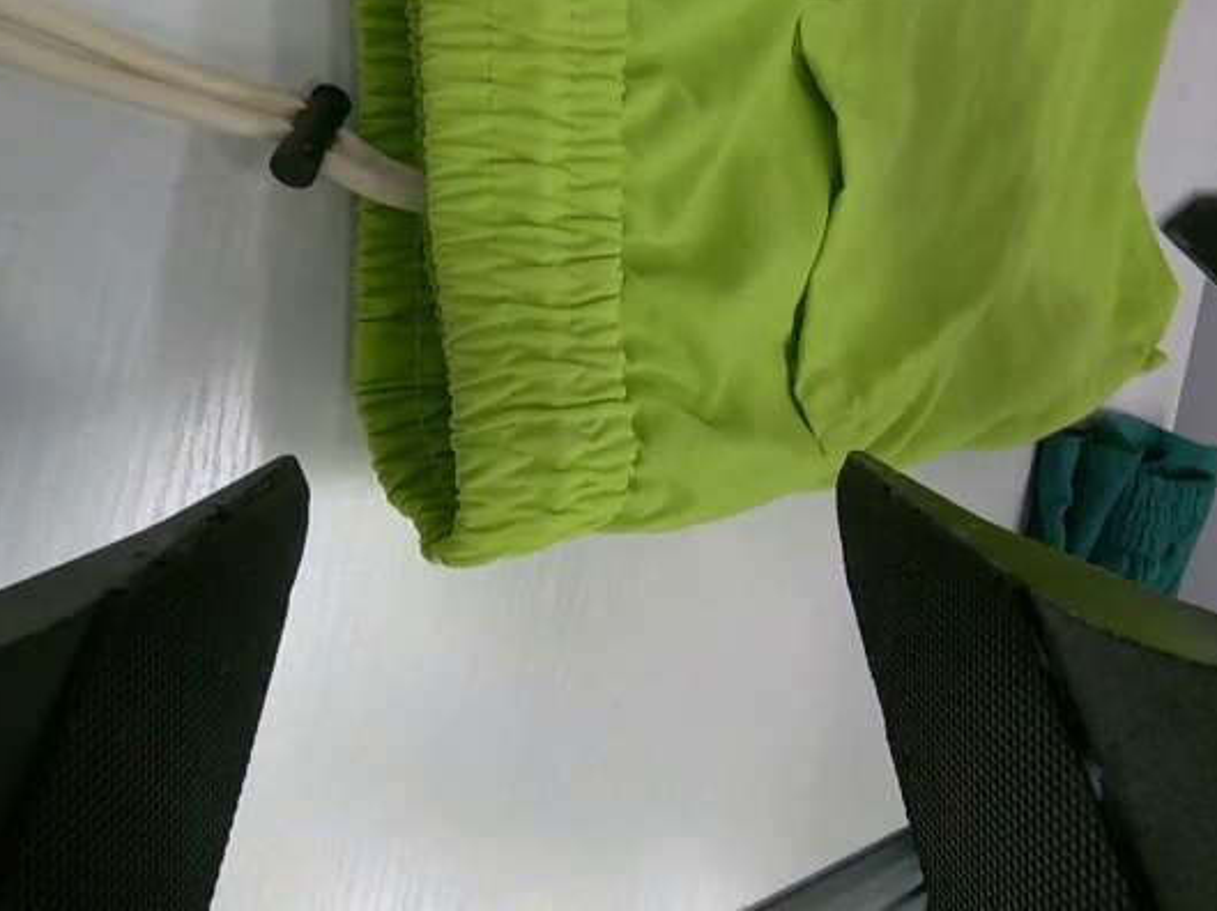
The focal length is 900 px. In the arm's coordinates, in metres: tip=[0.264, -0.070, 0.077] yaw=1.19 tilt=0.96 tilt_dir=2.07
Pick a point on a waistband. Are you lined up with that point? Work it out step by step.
Waistband: at (571, 498)
Where the gripper would land if lowered straight down: (474, 451)
Offset right in the image ≈ 0.019 m
Offset up in the image ≈ -0.012 m
Image right, in the arm's axes = (cos(yaw), sin(yaw)) = (cos(1.19), sin(1.19)) = (0.372, 0.928)
Image up, in the arm's axes = (-sin(yaw), cos(yaw)) = (-0.928, 0.372)
Move = offset right × image right + offset up × image up = 0.019 × (0.372, 0.928) + (-0.012) × (-0.928, 0.372) = (0.018, 0.013) m
New position = tip + move = (0.264, -0.070) + (0.018, 0.013) = (0.282, -0.057) m
Length of the move = √(0.018² + 0.013²) = 0.022 m
Lined up (within 0.02 m)? 0.022 ≥ 0.02, so no
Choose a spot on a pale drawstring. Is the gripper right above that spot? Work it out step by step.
Pale drawstring: at (65, 37)
Where the gripper would land if lowered straight down: (474, 451)
Offset right in the image ≈ -0.051 m
Offset up in the image ≈ 0.072 m
Image right, in the arm's axes = (cos(yaw), sin(yaw)) = (cos(1.19), sin(1.19)) = (0.372, 0.928)
Image up, in the arm's axes = (-sin(yaw), cos(yaw)) = (-0.928, 0.372)
Move = offset right × image right + offset up × image up = -0.051 × (0.372, 0.928) + 0.072 × (-0.928, 0.372) = (-0.086, -0.021) m
New position = tip + move = (0.264, -0.070) + (-0.086, -0.021) = (0.178, -0.091) m
Length of the move = √((-0.086)² + (-0.021)²) = 0.089 m
Lined up (within 0.02 m)? 0.089 ≥ 0.02, so no
